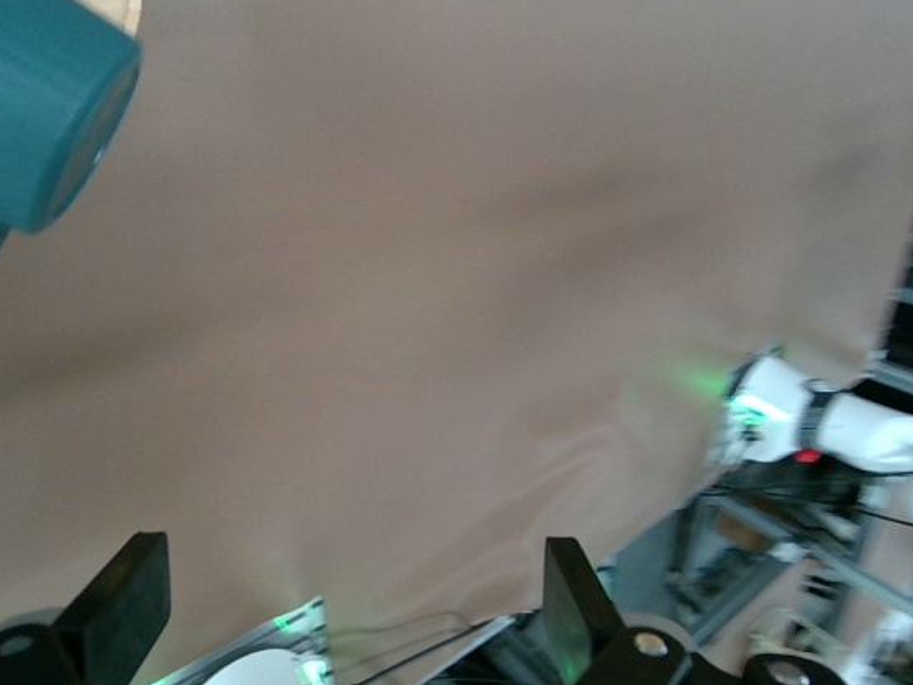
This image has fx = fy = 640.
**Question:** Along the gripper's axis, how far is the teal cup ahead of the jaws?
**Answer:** Roughly 2.4 centimeters.

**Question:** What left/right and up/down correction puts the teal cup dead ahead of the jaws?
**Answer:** 10.2 centimeters to the left, 12.3 centimeters up.

